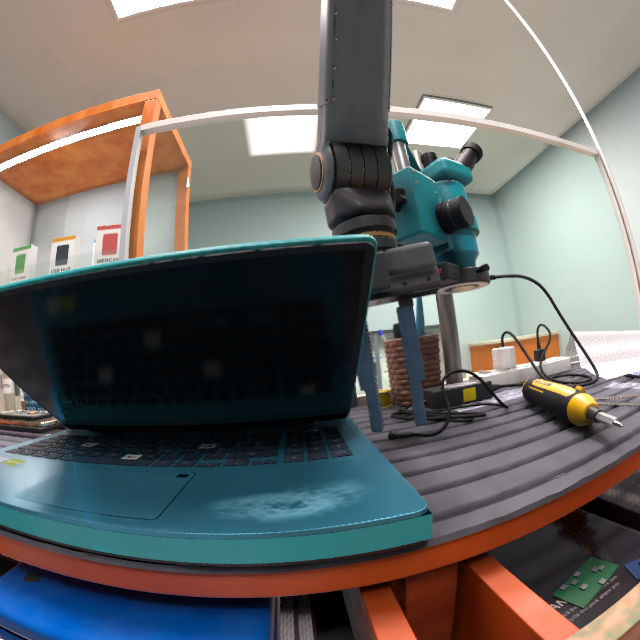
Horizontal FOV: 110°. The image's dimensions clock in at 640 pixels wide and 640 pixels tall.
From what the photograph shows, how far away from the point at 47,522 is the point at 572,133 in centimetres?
359.6

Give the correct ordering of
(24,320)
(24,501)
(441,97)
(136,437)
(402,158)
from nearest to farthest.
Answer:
1. (24,501)
2. (24,320)
3. (136,437)
4. (402,158)
5. (441,97)

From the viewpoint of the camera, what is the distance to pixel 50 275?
165 millimetres

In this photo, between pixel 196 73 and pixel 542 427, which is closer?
pixel 542 427

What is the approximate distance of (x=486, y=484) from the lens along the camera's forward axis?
175mm

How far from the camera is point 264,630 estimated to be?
11.1 centimetres

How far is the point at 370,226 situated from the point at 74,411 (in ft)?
1.24

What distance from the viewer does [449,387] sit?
46.0 centimetres

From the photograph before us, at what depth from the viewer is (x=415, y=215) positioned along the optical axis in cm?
39.1

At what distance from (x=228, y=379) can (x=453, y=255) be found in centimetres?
36.1

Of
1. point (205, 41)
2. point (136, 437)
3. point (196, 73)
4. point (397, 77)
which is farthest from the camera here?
point (397, 77)

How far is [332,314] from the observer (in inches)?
8.74

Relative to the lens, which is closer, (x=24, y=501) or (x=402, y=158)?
(x=24, y=501)

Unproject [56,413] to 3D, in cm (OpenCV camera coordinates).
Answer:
(-30.8, 10.9, 29.3)

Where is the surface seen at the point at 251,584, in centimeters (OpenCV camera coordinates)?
(-3.2, 12.5, 12.0)

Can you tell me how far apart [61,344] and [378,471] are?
0.827 ft

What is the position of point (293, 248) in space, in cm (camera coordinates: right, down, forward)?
(-1.4, -3.9, 17.8)

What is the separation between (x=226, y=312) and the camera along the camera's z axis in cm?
20.8

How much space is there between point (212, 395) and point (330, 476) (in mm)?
148

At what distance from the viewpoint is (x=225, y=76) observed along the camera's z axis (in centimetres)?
162.8

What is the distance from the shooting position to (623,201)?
1.72 metres

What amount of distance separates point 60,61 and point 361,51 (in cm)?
212.3

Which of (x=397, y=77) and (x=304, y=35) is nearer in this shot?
(x=304, y=35)
